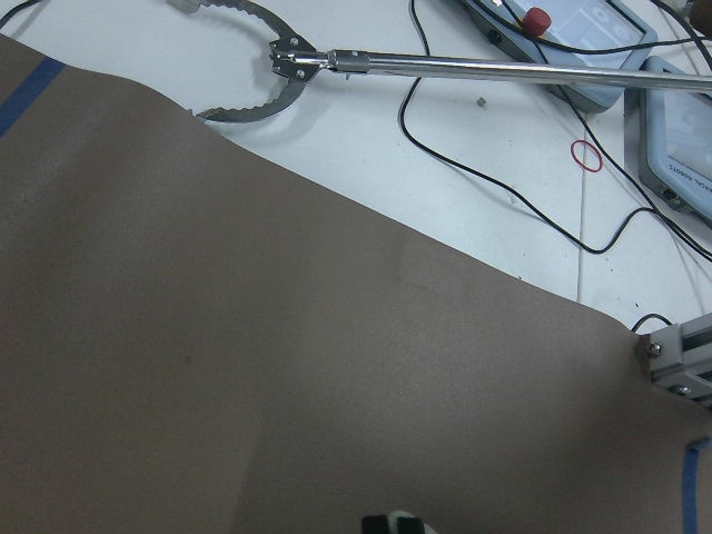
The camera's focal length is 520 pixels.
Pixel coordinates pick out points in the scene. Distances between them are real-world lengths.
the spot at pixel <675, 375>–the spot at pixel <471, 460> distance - 5.5 inches
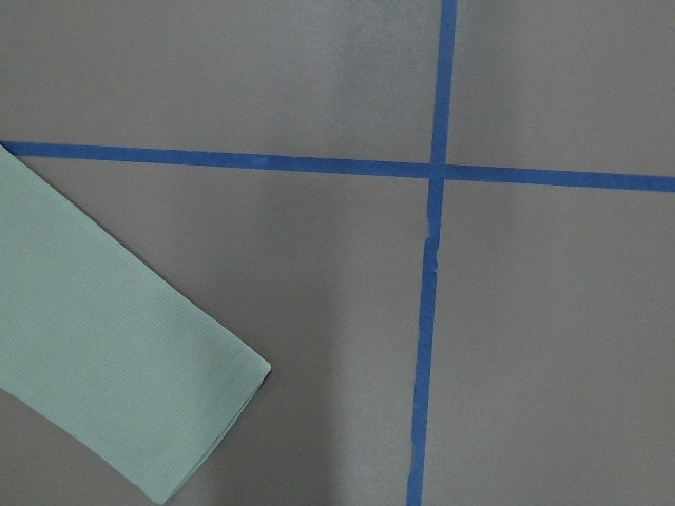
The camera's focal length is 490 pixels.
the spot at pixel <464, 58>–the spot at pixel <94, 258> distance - 11.3 inches
